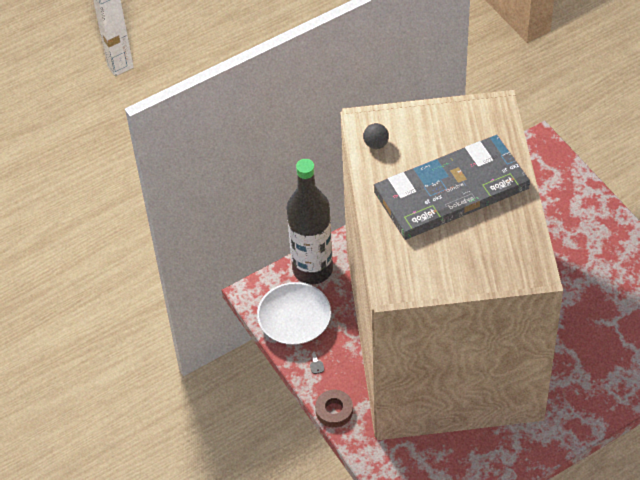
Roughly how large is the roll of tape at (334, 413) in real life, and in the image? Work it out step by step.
Actual size ~ 6.7 cm
Edge pixels: (334, 390), (334, 427)
Size in the image = 427 - 390 = 37 px
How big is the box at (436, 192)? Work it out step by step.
Actual size ~ 22.7 cm
Edge pixels: (388, 212), (514, 160)
Size in the image = sqrt((514 - 388)**2 + (212 - 160)**2) = 136 px
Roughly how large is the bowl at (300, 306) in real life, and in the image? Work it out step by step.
Actual size ~ 12.3 cm
Edge pixels: (270, 336), (318, 289)
Size in the image = sqrt((318 - 270)**2 + (336 - 289)**2) = 67 px
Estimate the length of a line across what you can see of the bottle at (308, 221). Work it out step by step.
Actual size ~ 7.4 cm
Edge pixels: (288, 223), (330, 220)
Size in the image = sqrt((330 - 288)**2 + (223 - 220)**2) = 42 px
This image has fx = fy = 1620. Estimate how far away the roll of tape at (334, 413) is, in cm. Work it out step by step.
Depth = focal length * actual size / size in the image = 1620 * 6.7 / 37 = 293.4 cm
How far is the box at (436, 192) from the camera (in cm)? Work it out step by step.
Depth = focal length * actual size / size in the image = 1620 * 22.7 / 136 = 270.4 cm
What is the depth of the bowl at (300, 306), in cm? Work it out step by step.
Depth = focal length * actual size / size in the image = 1620 * 12.3 / 67 = 297.4 cm
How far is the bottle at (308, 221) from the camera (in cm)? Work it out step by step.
Depth = focal length * actual size / size in the image = 1620 * 7.4 / 42 = 285.4 cm
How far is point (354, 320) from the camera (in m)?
2.922
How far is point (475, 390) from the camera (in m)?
2.677
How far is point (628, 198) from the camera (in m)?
3.907
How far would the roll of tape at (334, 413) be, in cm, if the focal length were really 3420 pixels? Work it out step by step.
Depth = focal length * actual size / size in the image = 3420 * 6.7 / 37 = 619.3 cm
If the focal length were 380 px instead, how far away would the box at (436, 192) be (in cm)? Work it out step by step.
Depth = focal length * actual size / size in the image = 380 * 22.7 / 136 = 63.4 cm
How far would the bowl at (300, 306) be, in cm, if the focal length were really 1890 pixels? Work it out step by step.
Depth = focal length * actual size / size in the image = 1890 * 12.3 / 67 = 347.0 cm
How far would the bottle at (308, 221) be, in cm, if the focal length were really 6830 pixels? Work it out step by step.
Depth = focal length * actual size / size in the image = 6830 * 7.4 / 42 = 1203.4 cm
